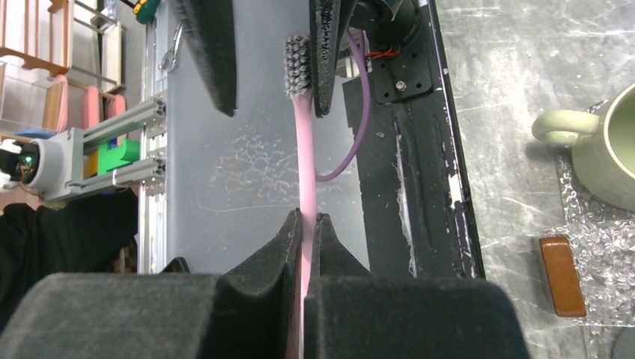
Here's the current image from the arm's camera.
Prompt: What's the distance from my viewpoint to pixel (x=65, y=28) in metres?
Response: 1.969 metres

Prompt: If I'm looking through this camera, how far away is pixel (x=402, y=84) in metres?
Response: 0.393 metres

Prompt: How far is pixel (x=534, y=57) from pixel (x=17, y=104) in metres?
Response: 2.505 metres

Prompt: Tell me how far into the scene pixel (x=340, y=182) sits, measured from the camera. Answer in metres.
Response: 0.428 metres

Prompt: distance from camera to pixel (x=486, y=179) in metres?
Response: 0.349 metres

